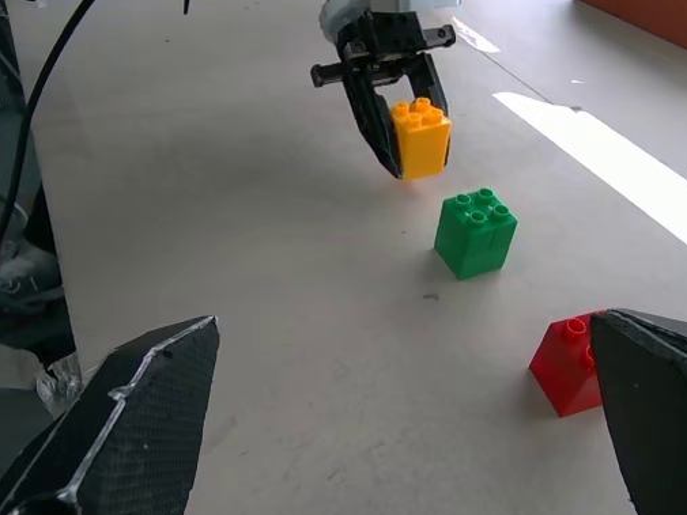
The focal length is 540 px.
camera range to the red cube at pixel x=565, y=364 (inches) = 9.2
farther target (pixel x=474, y=421, pixel x=195, y=381) = pixel x=474, y=421
range to pixel x=518, y=334 (inches) = 10.8
depth to pixel x=521, y=465 (inches) = 8.9
pixel x=302, y=454 camera depth (inches) = 9.1
viewer distance to pixel x=621, y=378 (inches) = 3.4
pixel x=184, y=193 distance from lens (inches) = 13.8
